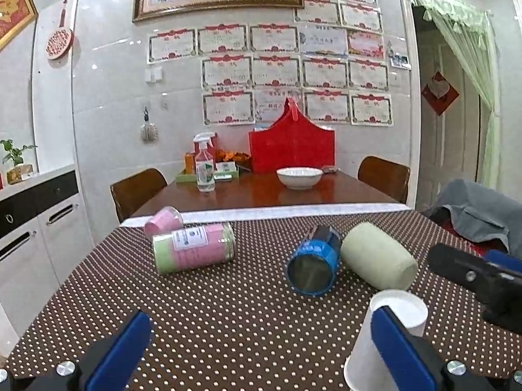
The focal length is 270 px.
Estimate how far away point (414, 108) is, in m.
1.365
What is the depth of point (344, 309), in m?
0.335
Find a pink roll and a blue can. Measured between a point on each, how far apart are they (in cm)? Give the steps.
Pink roll: pixel (167, 220), depth ≈ 55.3 cm
Blue can: pixel (312, 268), depth ≈ 36.2 cm
Offset across the image ≈ 27.6 cm
Depth offset = 55.3 - 36.2 = 19.1 cm
Total distance = √(offset across the image² + depth offset²) = √(27.6² + 19.1²) = 33.6 cm
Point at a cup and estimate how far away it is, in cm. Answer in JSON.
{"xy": [368, 377], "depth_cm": 20.7}
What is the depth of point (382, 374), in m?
0.198
